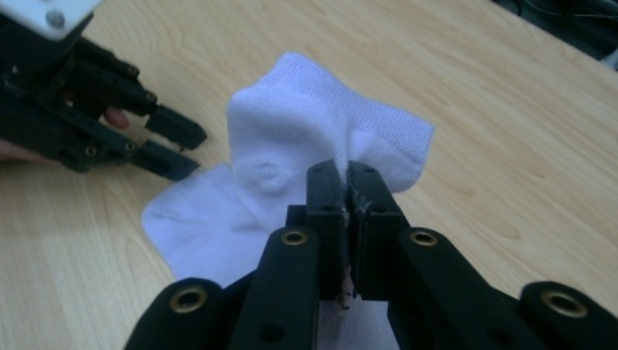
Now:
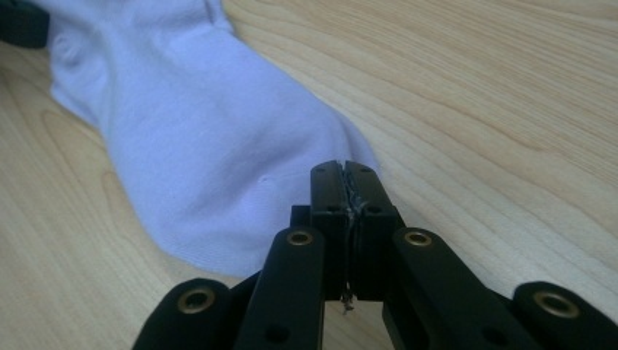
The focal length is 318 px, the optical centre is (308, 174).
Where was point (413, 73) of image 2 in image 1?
hidden
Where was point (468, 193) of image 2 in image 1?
out of view
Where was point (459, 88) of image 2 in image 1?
hidden
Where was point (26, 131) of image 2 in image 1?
[111, 256]
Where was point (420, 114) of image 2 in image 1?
hidden
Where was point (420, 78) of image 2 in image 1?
hidden
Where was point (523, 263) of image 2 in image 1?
out of view
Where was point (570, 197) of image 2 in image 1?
out of view
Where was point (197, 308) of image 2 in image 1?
on the gripper
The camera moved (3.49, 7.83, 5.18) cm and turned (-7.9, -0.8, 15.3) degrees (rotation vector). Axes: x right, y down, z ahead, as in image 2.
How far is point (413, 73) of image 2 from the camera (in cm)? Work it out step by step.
In image 1: hidden, so can't triangulate
Depth by eye ~ 15.6 cm
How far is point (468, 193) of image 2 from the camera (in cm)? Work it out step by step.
In image 1: out of view, so can't triangulate
Depth by eye ~ 12.9 cm
